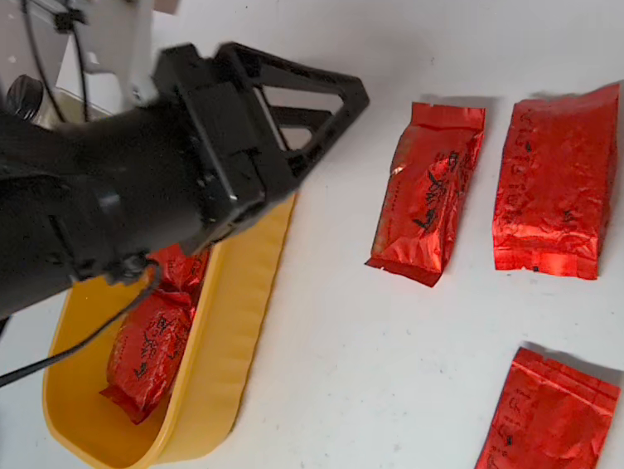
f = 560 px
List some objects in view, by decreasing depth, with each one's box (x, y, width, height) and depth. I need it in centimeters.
1. red foil packet: [100, 291, 94, 132], 42.7 cm
2. red foil packet: [366, 103, 120, 183], 33.8 cm
3. red foil packet: [493, 83, 128, 197], 28.6 cm

